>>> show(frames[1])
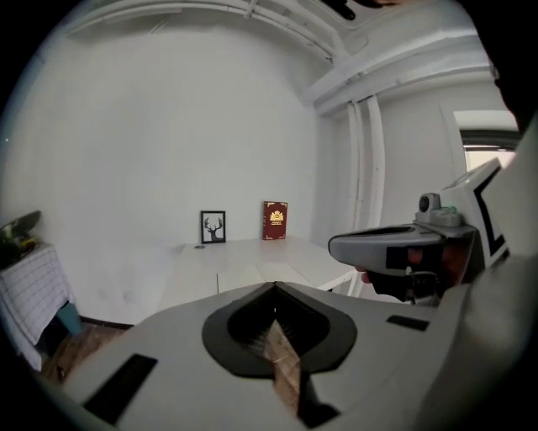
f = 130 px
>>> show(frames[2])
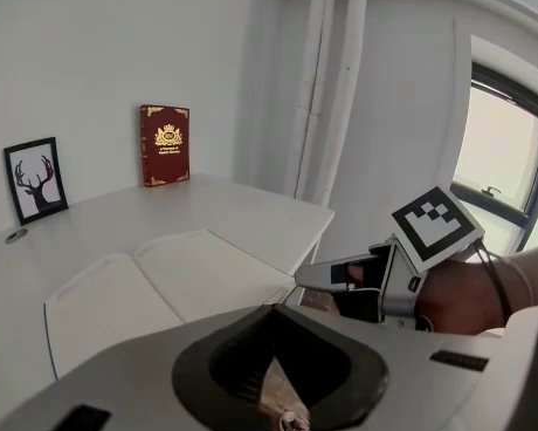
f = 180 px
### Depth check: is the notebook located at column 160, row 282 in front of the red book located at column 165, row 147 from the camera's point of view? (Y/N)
Y

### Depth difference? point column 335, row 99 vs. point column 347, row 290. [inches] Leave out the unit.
20.7

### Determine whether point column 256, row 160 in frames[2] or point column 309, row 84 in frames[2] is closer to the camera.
point column 309, row 84 in frames[2]

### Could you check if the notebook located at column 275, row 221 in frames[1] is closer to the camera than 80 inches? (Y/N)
Y

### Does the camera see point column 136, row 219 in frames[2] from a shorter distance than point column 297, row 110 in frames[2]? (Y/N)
Y

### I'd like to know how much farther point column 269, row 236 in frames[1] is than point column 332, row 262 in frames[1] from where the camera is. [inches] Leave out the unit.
13.4

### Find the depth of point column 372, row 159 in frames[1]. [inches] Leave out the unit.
28.3

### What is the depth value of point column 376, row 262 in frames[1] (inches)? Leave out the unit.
3.5

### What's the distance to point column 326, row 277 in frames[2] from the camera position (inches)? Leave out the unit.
7.1

